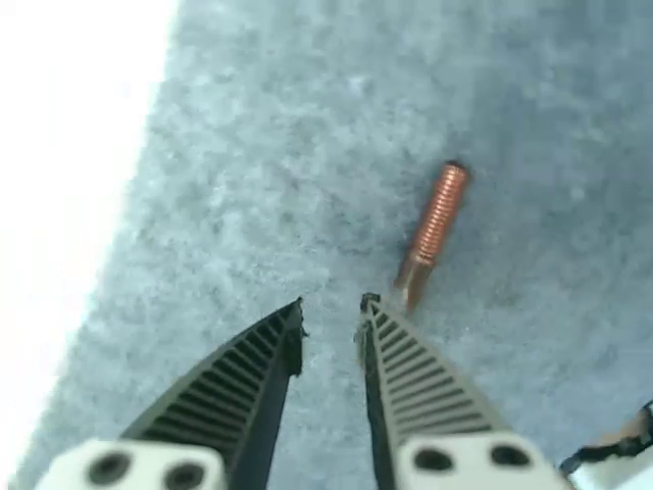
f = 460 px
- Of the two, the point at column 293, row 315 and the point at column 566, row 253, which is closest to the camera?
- the point at column 293, row 315
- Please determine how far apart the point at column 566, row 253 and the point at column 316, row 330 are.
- 90 millimetres
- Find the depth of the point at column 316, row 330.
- 162 millimetres
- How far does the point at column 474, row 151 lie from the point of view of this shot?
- 132 millimetres
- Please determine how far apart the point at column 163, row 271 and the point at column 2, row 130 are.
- 54 millimetres
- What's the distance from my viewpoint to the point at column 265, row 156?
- 124 millimetres
